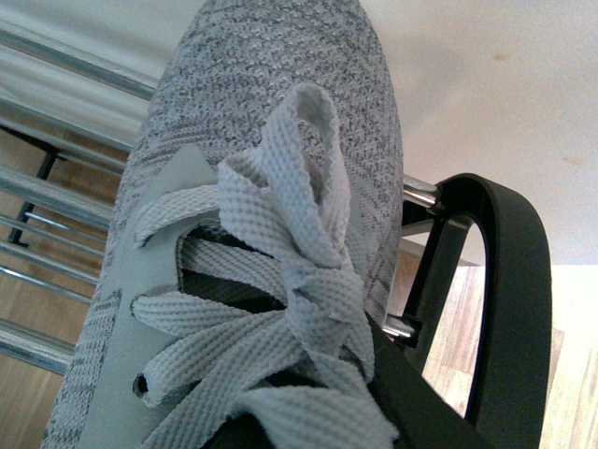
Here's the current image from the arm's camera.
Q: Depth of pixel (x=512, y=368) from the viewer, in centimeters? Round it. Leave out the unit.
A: 10
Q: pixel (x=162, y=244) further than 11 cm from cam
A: no
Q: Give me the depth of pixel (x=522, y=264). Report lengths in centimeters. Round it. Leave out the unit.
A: 11
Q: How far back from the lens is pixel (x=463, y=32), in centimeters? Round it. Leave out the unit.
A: 20
